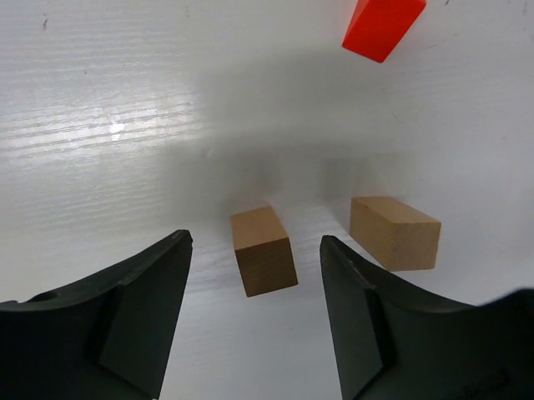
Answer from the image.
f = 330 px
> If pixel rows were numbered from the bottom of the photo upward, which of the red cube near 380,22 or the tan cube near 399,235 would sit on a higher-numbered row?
the red cube
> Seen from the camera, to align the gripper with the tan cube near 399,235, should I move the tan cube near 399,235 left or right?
left
